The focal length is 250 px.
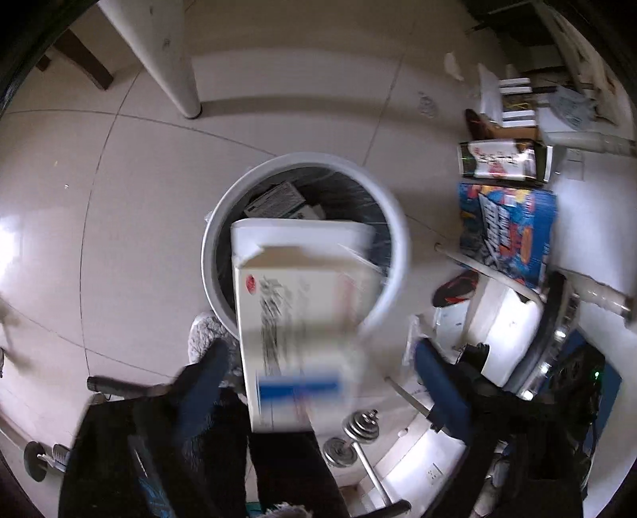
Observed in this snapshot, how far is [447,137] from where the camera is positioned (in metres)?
0.60

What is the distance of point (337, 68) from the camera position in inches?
17.44

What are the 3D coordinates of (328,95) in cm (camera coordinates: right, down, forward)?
(1.7, -40.3, 46.2)

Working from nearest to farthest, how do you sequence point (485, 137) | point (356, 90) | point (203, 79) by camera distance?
point (203, 79) → point (356, 90) → point (485, 137)

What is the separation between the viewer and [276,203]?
33.5 cm

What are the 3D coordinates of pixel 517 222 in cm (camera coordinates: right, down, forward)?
(53.8, -12.6, 49.5)

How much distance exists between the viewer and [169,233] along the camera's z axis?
437mm

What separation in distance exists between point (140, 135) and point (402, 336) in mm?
926

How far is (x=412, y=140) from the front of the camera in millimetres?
568

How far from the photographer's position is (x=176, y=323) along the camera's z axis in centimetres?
49.4

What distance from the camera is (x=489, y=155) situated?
531 mm

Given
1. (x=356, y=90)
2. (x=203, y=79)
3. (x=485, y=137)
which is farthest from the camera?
(x=485, y=137)

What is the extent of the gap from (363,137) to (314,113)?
5.21 inches

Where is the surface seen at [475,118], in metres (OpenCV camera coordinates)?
(0.541, -0.523, 0.599)

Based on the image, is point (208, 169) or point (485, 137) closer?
point (208, 169)

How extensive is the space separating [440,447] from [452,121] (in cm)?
132.1

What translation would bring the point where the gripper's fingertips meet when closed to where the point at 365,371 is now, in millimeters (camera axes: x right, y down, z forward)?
(151, 313, 623)

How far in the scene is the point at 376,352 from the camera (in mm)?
741

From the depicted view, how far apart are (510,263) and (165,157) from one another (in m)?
0.91

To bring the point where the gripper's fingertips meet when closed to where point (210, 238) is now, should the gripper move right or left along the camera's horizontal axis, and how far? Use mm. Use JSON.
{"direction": "left", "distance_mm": 134}

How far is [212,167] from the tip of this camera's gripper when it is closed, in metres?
0.45

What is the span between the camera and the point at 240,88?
15.58 inches

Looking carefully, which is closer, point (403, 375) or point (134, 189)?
point (134, 189)

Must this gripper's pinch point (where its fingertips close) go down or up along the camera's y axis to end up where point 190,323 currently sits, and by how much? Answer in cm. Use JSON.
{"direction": "down", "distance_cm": 9.6}

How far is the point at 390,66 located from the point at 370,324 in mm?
662

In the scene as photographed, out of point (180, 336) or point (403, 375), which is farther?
point (403, 375)
